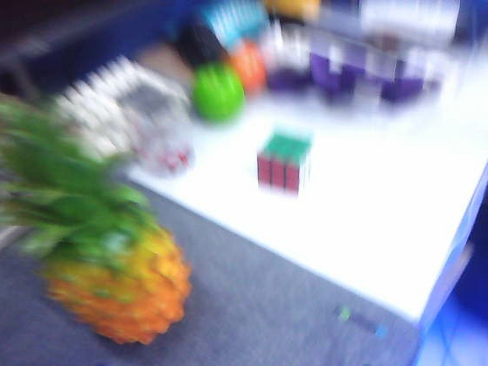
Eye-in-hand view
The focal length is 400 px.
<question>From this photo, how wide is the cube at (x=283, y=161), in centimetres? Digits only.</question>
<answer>5.2</answer>
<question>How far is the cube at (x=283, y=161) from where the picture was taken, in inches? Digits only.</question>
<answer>18.5</answer>
